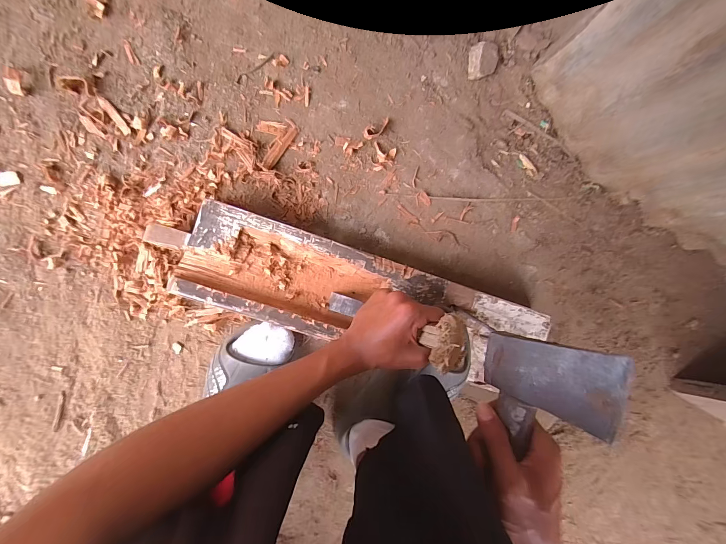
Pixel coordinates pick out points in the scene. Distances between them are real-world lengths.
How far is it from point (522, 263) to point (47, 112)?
0.728 meters

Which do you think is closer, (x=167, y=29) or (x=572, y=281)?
(x=167, y=29)

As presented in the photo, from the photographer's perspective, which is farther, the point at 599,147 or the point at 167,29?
the point at 599,147

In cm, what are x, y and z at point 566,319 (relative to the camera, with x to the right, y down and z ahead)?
(35.6, 8.4, 57.3)

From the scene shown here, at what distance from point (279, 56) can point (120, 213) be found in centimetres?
31.8

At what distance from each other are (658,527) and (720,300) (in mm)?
441

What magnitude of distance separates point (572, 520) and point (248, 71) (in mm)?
949

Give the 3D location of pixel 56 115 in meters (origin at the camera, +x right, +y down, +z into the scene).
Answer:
(-0.412, -0.211, 0.439)

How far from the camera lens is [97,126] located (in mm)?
447

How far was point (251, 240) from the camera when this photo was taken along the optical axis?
17.60 inches

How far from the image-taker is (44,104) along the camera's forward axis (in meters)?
0.436

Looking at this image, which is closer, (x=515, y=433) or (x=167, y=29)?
(x=515, y=433)

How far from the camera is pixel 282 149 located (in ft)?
1.596

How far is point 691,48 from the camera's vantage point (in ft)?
1.149

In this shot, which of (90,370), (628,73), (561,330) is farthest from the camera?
(561,330)

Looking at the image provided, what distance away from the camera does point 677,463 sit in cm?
61.3

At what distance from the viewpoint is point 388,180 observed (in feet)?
1.672

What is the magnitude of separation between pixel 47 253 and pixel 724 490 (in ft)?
3.989

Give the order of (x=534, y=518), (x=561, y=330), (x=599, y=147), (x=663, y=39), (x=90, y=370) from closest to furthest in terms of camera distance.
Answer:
(x=534, y=518)
(x=663, y=39)
(x=90, y=370)
(x=599, y=147)
(x=561, y=330)

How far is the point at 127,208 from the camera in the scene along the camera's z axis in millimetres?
459

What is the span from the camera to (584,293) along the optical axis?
574 millimetres

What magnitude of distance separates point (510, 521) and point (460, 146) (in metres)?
0.485

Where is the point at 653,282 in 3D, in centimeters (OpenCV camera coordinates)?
(52.2, 1.8, 58.7)
